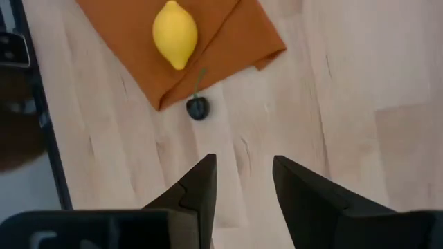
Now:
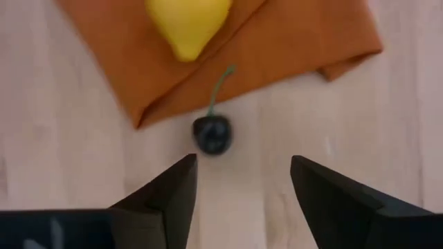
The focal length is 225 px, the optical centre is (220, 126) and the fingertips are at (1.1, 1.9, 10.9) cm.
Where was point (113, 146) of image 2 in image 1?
[146, 122]
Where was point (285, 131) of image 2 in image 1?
[240, 102]
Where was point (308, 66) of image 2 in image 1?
[246, 63]
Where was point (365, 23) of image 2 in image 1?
[273, 34]
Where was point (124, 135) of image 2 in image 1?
[151, 115]
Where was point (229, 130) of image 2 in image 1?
[206, 105]
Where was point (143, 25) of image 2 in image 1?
[154, 53]
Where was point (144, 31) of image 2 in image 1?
[154, 56]
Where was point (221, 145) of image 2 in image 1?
[203, 114]
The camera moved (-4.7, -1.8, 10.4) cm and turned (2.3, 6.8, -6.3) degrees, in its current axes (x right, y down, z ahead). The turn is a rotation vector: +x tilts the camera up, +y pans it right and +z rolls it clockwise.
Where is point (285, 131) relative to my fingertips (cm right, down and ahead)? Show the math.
Same point in image 1: (240, 102)
Lens distortion: small
Corrected for the turn = (240, 102) rotated by (-2.3, -6.8, 6.3) degrees = (215, 112)
Parallax in x = 215 - 285 = -70 px
Pixels from centre = 215 - 220 = -5 px
Depth = (focal length * move right - pixels from centre * move ahead) / parallax = (225 * (-4.7) - (-5) * 10.4) / (-70) = (-1057.5 - (-52)) / (-70) = -1005.5 / (-70) = 14.4 cm
Right of the camera = (x - centre x) * depth / focal length = (285 - 220) * 14.4 / 225 = 4.2 cm
Down from the camera = (y - centre y) * depth / focal length = (131 - 126) * 14.4 / 225 = 0.3 cm
Offset = (right, down, depth) - fingertips = (4.2, 0.3, 14.4) - (1.1, 1.9, 10.9) = (3.1, -1.6, 3.5) cm
Would closing now pinch that exact spot? no
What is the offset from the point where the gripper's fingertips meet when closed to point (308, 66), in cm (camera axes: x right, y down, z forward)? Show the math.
Same point in image 1: (246, 63)
Lens distortion: small
Corrected for the turn = (246, 63) rotated by (-2.3, -6.8, 6.3) degrees = (225, 75)
Parallax in x = 225 - 308 = -83 px
Pixels from centre = 225 - 220 = 5 px
Depth = (focal length * move right - pixels from centre * move ahead) / parallax = (225 * (-4.7) - 5 * 10.4) / (-83) = (-1057.5 - 52) / (-83) = -1109.5 / (-83) = 13.4 cm
Right of the camera = (x - centre x) * depth / focal length = (308 - 220) * 13.4 / 225 = 5.2 cm
Down from the camera = (y - centre y) * depth / focal length = (66 - 126) * 13.4 / 225 = -3.6 cm
Offset = (right, down, depth) - fingertips = (5.2, -3.6, 13.4) - (1.1, 1.9, 10.9) = (4.1, -5.5, 2.5) cm
Would closing now pinch that exact spot? no
